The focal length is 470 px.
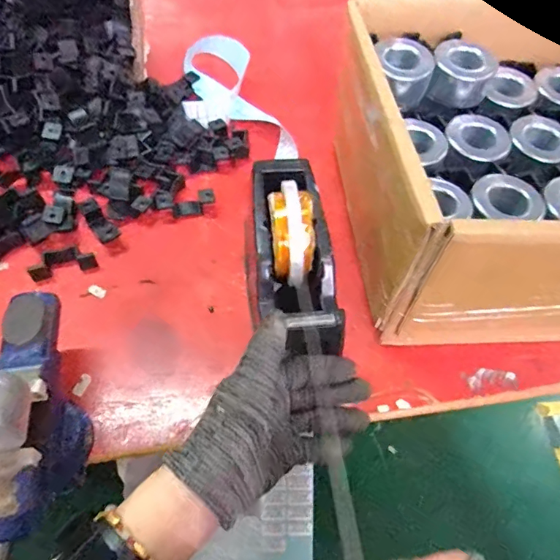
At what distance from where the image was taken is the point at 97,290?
47.1cm

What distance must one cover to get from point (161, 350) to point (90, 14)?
0.41m

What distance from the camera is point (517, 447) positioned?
1199 millimetres

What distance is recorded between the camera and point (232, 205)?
1.790ft

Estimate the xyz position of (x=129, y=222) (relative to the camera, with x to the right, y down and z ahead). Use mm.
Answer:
(-168, -64, 521)

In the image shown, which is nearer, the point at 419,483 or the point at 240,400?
the point at 240,400

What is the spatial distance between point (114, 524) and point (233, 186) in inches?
15.28

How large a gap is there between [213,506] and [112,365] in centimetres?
20.2

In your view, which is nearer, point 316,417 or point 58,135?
point 316,417

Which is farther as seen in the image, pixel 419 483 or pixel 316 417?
pixel 419 483

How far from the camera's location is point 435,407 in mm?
421

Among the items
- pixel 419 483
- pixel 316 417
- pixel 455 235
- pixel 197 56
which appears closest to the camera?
pixel 455 235

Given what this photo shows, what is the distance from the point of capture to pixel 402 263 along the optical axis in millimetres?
360

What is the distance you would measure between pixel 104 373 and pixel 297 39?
2.050 feet

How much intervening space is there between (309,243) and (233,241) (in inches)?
5.82

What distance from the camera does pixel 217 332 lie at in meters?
0.45

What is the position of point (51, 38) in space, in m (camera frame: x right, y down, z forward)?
(-0.267, -0.282, 0.546)

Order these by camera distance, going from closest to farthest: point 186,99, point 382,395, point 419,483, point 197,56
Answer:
point 382,395, point 186,99, point 197,56, point 419,483

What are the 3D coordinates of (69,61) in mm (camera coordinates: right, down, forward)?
(-246, -256, 547)

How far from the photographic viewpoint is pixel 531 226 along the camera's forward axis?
1.005 feet

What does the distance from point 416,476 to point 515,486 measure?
9.53 inches

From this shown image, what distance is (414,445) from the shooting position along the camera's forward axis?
1.22 metres

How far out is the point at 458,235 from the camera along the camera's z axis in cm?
30.6
